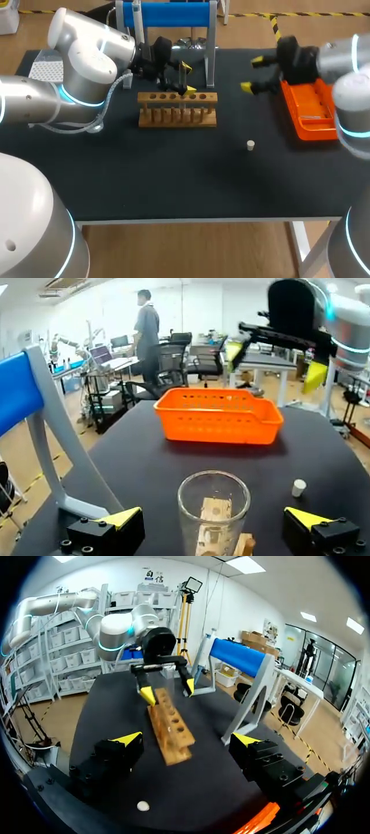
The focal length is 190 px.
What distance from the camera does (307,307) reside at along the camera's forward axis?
0.607 feet

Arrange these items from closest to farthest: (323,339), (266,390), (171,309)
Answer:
(323,339) < (266,390) < (171,309)

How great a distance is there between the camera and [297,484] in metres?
0.27

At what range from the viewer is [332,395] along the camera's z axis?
311.2 cm

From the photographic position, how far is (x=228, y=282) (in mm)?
4046

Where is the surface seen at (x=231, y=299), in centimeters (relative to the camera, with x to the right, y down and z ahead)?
(108.8, -309.0, 424.4)

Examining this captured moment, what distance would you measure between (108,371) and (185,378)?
766 mm

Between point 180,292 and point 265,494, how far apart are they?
5.42m

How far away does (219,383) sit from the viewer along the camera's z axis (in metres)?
3.39

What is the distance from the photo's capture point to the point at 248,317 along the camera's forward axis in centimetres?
434.9

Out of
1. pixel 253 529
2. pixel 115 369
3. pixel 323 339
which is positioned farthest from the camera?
pixel 115 369

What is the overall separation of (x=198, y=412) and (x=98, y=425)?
209.8 cm

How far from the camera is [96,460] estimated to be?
1.358ft

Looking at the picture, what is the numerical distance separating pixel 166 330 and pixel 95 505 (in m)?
5.25

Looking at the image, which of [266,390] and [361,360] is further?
[266,390]

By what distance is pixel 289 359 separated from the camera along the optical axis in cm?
424.5

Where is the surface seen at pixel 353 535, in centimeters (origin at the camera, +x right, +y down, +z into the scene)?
(6.6, 4.6, 4.3)

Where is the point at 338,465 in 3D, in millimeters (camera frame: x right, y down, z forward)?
(341, 102, 321)

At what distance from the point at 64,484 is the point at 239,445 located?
0.41m

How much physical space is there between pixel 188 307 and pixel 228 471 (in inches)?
203.33

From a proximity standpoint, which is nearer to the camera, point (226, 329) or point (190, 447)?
point (190, 447)

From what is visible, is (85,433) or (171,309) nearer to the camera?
(85,433)

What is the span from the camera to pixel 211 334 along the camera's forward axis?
3.66 m
